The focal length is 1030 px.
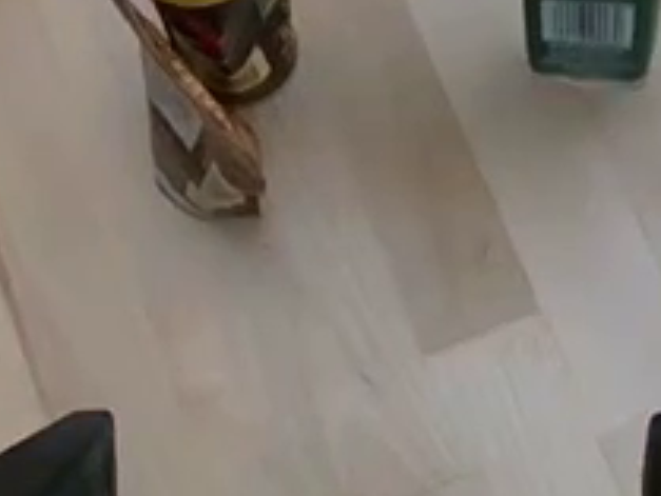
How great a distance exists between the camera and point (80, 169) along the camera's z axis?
0.405 metres

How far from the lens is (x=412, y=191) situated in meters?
0.398

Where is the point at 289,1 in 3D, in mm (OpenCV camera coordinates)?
(-16, -92, 385)

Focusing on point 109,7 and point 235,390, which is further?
point 109,7

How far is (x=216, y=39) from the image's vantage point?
1.119 ft

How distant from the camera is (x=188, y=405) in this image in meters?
0.383

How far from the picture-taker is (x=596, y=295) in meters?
0.386

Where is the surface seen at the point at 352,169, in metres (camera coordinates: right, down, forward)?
(0.008, -0.031, 0.401)

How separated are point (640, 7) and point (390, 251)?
126mm

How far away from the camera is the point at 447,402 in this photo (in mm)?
379

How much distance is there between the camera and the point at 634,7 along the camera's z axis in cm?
32.4

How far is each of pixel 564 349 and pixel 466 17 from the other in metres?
0.137

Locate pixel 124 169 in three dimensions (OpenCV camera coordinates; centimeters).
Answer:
(-8.2, -3.1, 40.5)

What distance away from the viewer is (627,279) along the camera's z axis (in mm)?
387

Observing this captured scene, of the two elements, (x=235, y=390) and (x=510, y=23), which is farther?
(x=510, y=23)

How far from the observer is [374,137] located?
0.403 meters

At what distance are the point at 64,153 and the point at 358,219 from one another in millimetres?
121

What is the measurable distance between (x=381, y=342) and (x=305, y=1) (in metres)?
0.142

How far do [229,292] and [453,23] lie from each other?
0.139m
